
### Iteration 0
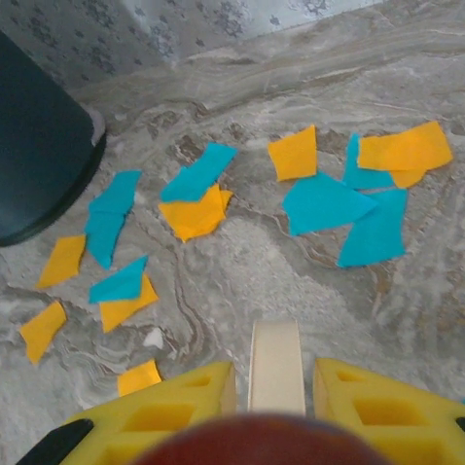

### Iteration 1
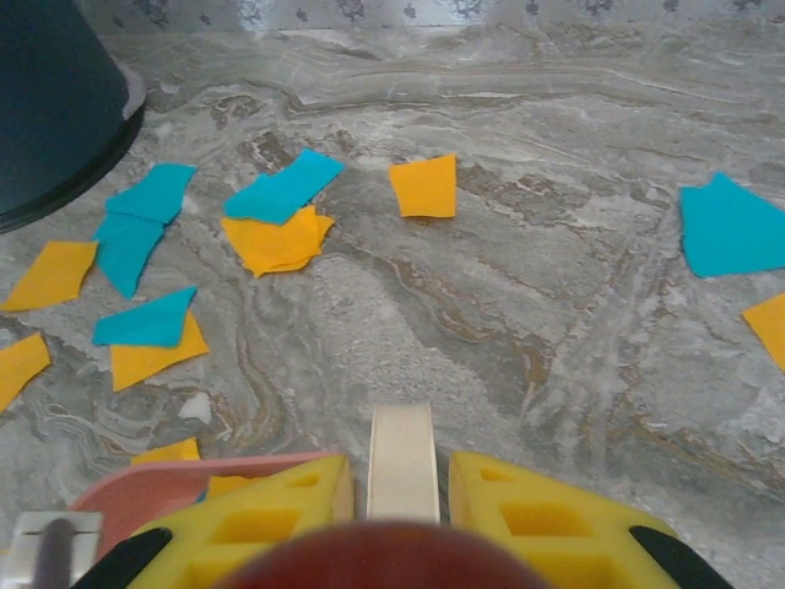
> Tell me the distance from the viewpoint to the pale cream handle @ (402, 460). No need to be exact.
Roughly 4 inches.
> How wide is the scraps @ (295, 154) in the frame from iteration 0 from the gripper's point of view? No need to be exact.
Roughly 2 inches.
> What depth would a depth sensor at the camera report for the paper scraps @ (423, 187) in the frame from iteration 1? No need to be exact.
Roughly 14 inches.
